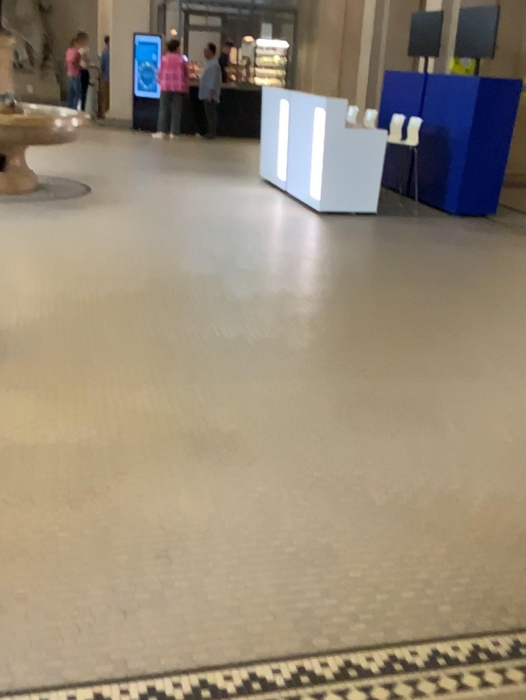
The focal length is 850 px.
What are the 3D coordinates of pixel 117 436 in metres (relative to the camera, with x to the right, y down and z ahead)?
(-0.57, 0.34, 3.35)

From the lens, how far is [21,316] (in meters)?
4.62

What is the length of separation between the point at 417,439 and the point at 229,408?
32.1 inches

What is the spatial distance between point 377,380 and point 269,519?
1472mm

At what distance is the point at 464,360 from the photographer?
14.7 feet

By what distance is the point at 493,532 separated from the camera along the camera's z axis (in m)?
2.83

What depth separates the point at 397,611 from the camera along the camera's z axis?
7.82 feet

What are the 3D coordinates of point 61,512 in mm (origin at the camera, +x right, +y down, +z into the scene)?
(-651, 525, 2790)

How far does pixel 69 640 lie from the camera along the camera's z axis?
2201 mm

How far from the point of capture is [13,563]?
2506 millimetres

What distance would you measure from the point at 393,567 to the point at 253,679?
2.19ft

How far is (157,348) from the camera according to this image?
14.2 ft

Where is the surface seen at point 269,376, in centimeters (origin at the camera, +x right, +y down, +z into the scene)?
(3, 13, 408)

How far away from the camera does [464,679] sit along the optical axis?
2.14 meters

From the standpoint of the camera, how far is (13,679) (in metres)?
2.05
